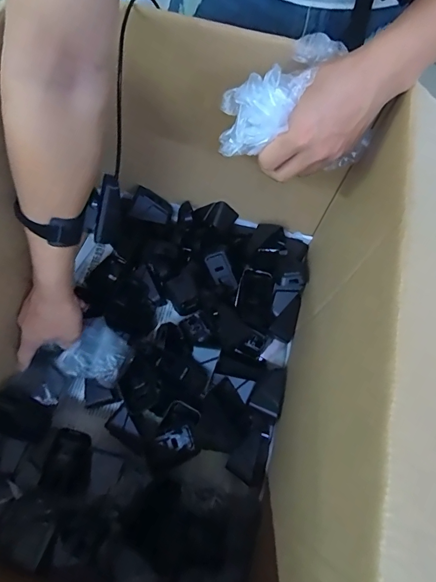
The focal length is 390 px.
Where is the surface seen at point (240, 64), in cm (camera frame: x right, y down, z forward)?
(2.5, -24.9, 41.1)

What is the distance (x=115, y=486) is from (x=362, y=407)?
0.34 metres

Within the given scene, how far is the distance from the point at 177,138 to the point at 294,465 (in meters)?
0.41

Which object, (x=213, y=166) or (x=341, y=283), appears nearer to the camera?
(x=341, y=283)

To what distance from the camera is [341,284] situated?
0.40 m

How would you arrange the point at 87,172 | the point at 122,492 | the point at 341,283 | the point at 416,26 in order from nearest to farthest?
the point at 416,26 → the point at 87,172 → the point at 341,283 → the point at 122,492

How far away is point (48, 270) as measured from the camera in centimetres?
40.8

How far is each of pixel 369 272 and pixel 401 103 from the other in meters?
0.15

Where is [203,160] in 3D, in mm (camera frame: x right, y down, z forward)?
(-20, -182, 531)

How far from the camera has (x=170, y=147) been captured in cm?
52.2

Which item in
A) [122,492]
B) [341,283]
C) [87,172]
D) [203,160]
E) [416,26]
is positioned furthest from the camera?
[203,160]

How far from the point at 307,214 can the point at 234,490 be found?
37.8cm

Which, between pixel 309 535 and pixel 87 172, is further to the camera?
pixel 87 172

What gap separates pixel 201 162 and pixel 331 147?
0.24 metres

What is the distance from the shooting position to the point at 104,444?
0.52 meters

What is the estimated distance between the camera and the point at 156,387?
1.777 feet

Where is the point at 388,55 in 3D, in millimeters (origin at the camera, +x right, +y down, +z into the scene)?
(134, -185, 292)

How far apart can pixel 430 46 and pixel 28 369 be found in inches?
21.98

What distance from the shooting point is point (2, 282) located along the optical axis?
0.42 metres

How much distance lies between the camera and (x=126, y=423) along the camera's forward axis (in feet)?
1.68

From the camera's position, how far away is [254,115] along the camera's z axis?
1.044ft

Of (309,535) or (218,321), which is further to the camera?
(218,321)

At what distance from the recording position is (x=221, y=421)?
525 mm
